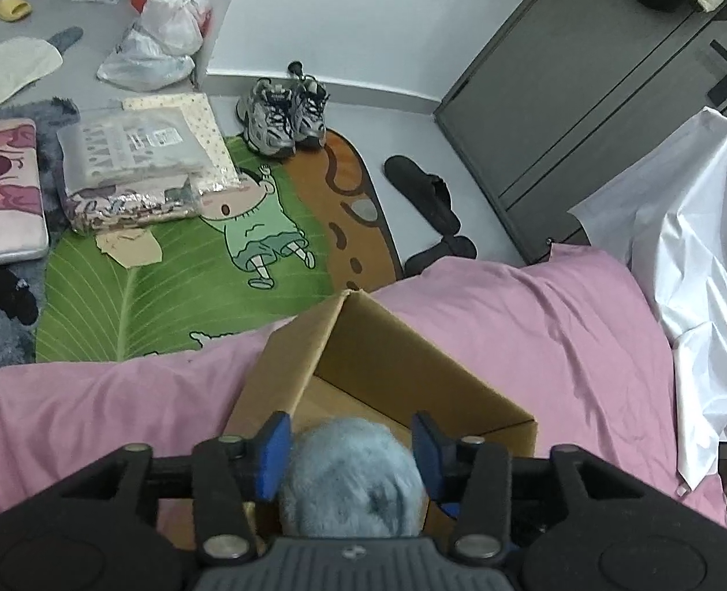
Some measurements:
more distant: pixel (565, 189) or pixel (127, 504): Pixel (565, 189).
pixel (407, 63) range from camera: 120.5 cm.
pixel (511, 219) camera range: 131.3 cm.
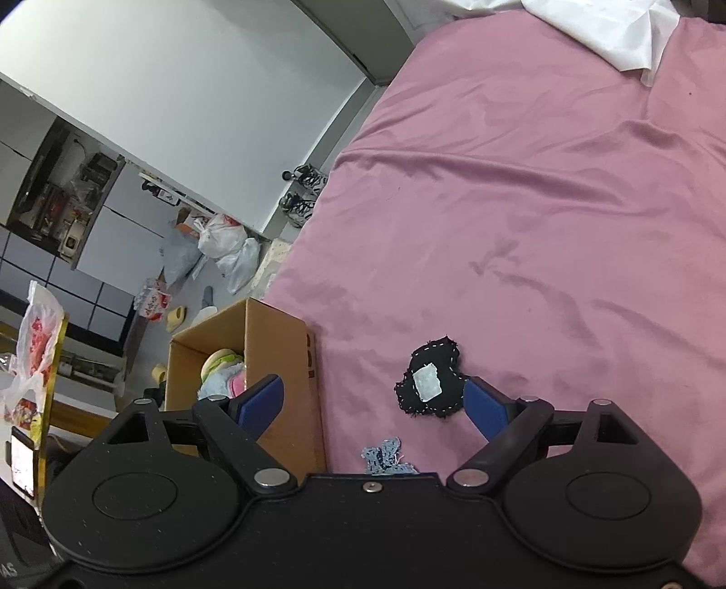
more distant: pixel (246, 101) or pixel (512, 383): Pixel (246, 101).
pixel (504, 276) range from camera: 23.1 cm.
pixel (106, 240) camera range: 164.2 cm.
